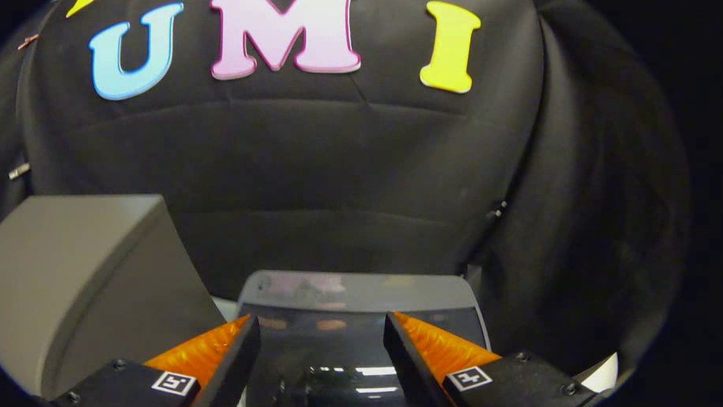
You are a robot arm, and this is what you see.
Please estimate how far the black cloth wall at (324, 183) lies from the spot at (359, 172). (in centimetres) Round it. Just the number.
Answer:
8
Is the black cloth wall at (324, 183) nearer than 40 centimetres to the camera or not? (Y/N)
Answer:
N
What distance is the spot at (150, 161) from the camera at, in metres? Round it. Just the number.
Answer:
0.45
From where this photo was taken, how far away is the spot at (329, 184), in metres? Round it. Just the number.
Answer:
0.57
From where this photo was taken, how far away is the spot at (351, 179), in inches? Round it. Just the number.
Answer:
23
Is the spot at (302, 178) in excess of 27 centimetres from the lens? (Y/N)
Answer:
Y
